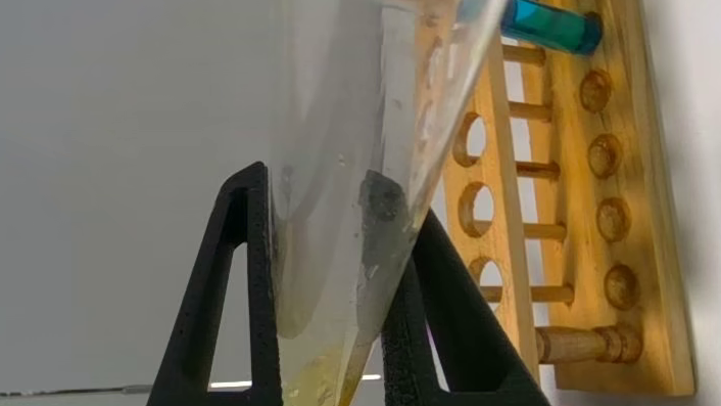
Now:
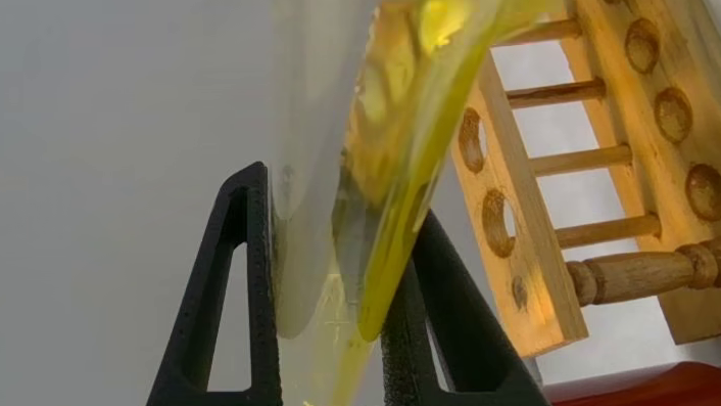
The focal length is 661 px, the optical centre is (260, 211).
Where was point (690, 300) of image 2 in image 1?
[581, 360]
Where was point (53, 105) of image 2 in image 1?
[4, 15]
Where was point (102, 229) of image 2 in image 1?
[39, 161]
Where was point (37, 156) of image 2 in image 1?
out of view
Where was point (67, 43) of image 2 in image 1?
out of view
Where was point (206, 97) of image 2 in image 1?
[168, 50]
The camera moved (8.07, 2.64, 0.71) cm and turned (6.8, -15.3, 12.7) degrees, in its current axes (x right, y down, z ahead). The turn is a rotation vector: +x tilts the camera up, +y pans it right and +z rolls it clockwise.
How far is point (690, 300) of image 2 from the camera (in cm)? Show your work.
Same point in image 1: (581, 360)
Lens distortion: small
With the camera's turn undone = (581, 360) rotated by (-6.8, 15.3, -12.7) degrees = (898, 369)
Shift in x = 898 − 690 = 208 px
Pixels from centre = 898 − 260 = 638 px
Depth = (focal length × move right − pixels from centre × move ahead) / shift = (661 × 8.07 − 638 × 0.71) / 208 = (5334.27 − 452.98) / 208 = 4881.29 / 208 = 23.5 cm
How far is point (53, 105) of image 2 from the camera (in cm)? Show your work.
Same point in image 1: (4, 15)
Lens distortion: small
With the camera's turn undone = (4, 15) rotated by (-6.8, 15.3, -12.7) degrees = (170, 144)
Shift in x = 170 − 53 = 117 px
Pixels from centre = 170 − 260 = -90 px
Depth = (focal length × move right − pixels from centre × move ahead) / shift = (661 × 8.07 − (-90) × 0.71) / 117 = (5334.27 − (-63.9)) / 117 = 5398.17 / 117 = 46.1 cm
